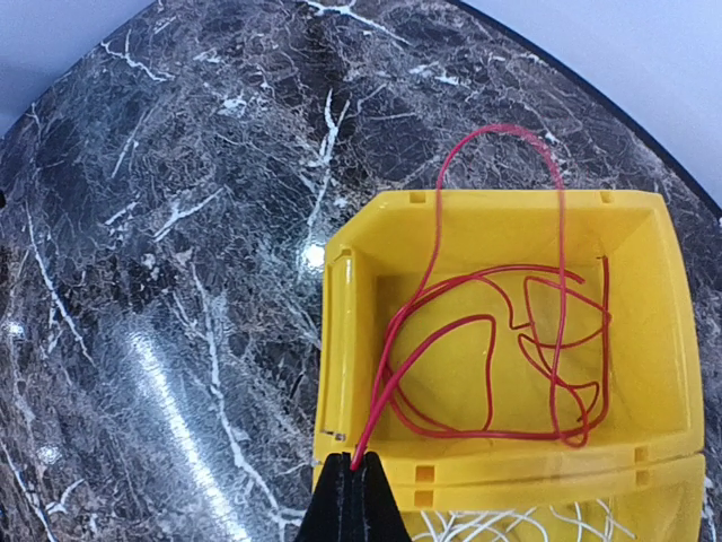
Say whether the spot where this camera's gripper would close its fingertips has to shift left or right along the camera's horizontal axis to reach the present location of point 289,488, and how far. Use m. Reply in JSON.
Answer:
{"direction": "left", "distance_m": 0.037}

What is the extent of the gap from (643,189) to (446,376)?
0.654ft

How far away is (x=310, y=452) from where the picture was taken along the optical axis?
0.211 meters

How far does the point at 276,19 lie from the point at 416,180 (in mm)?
273

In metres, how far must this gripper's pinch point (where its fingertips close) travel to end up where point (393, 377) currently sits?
0.106

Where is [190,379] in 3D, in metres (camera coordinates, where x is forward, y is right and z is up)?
(0.241, -0.109, -0.073)

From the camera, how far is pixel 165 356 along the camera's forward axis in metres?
0.250

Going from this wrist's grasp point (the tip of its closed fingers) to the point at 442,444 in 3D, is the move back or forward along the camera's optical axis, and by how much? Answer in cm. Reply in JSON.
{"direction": "forward", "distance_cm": 6.5}

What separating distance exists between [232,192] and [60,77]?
20.05 inches

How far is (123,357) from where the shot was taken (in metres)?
0.257

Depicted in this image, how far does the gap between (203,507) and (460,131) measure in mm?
317

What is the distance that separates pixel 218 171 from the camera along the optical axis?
0.975 feet

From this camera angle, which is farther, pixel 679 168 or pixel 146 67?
pixel 146 67

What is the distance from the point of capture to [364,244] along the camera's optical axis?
7.82 inches

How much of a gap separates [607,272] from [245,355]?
0.229 meters

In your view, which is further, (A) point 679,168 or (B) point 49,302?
(B) point 49,302

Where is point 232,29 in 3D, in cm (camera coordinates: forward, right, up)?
(37.4, -13.6, 28.0)

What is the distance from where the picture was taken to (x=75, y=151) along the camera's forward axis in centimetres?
36.4

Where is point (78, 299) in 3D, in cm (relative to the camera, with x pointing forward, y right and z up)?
(28.6, -24.3, -2.5)

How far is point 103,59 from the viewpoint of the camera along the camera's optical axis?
0.437m

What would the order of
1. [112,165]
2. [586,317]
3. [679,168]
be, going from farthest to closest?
[112,165] > [679,168] > [586,317]

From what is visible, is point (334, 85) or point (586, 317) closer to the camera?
point (586, 317)

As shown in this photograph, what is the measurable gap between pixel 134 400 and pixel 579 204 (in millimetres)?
302

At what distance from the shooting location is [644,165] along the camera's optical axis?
227mm

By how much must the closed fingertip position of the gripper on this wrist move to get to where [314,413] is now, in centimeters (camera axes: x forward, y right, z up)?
(12.5, -2.2, -3.2)

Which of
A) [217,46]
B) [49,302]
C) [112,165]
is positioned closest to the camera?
[49,302]

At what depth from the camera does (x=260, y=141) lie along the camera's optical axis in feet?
0.979
